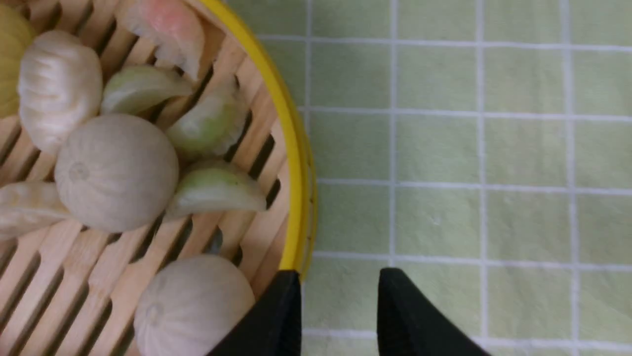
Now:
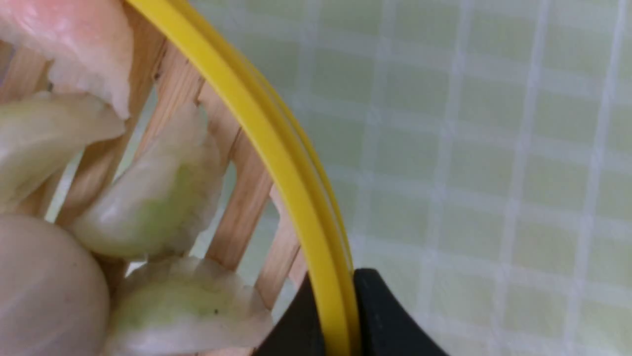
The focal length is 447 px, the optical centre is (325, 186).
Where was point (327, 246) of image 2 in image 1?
moved
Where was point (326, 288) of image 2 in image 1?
moved
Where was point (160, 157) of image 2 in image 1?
moved
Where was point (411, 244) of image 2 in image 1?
[362, 113]
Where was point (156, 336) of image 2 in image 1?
moved
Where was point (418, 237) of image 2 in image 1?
[369, 104]
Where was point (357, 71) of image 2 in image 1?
out of view
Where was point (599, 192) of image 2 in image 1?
[560, 22]
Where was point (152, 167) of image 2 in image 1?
moved
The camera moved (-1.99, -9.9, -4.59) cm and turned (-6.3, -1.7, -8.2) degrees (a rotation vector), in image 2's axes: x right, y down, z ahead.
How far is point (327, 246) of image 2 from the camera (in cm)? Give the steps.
In image 1: it moved, so can't triangulate
Depth ≈ 8.1 cm
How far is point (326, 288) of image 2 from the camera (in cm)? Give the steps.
In image 1: it moved, so can't triangulate
Depth ≈ 8.2 cm
